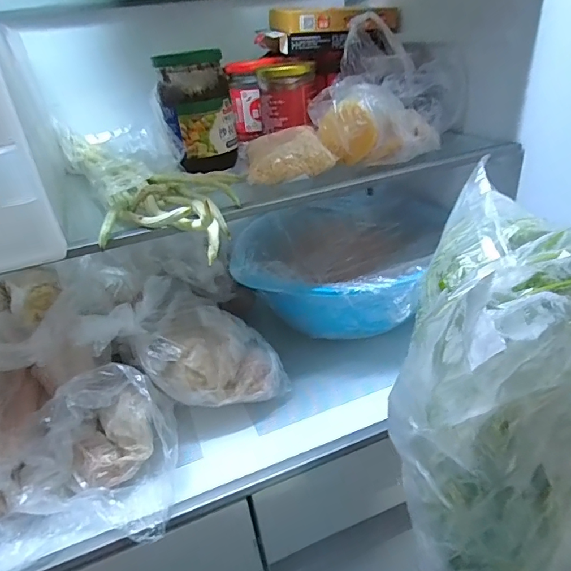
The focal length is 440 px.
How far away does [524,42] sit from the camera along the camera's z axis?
43.3 cm

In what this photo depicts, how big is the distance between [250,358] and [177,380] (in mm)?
73

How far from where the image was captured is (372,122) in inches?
16.84

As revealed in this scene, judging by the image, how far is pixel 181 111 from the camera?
1.480 ft

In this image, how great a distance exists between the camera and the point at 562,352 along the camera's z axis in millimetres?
192

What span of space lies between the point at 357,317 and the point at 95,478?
0.297 metres

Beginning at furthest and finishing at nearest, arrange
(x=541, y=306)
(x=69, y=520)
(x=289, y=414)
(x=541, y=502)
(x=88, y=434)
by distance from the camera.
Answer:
(x=289, y=414) → (x=88, y=434) → (x=69, y=520) → (x=541, y=502) → (x=541, y=306)

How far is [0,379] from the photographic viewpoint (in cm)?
40.9

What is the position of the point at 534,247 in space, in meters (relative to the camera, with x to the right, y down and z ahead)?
(0.129, -0.020, 0.230)

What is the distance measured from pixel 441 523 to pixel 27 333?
0.372m

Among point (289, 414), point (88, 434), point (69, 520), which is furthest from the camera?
point (289, 414)

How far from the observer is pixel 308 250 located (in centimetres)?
57.8

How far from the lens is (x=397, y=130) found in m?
0.428

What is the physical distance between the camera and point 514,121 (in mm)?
468

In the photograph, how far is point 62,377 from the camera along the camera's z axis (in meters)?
0.427

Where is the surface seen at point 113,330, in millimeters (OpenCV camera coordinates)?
(-158, 41, 409)

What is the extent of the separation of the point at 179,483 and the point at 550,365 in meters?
0.330

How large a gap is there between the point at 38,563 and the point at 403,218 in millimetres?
546

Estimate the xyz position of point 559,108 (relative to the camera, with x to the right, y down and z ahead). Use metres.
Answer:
(0.259, -0.167, 0.419)

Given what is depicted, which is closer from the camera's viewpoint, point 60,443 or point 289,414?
point 60,443

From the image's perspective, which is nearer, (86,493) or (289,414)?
(86,493)

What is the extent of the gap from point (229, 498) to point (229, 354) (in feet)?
0.415

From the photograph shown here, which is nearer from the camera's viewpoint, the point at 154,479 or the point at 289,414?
the point at 154,479
